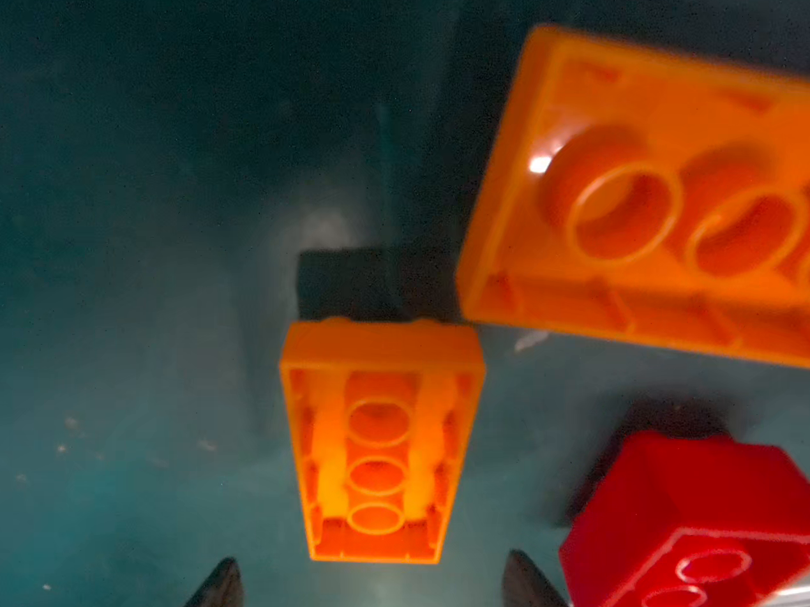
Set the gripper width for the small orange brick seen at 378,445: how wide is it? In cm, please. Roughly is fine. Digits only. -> 3
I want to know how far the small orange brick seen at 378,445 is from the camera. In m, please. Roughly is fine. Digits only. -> 0.08
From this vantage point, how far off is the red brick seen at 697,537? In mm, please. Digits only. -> 85
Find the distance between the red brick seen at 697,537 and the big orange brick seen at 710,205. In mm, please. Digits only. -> 64
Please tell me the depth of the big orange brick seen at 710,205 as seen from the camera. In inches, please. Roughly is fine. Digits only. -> 2
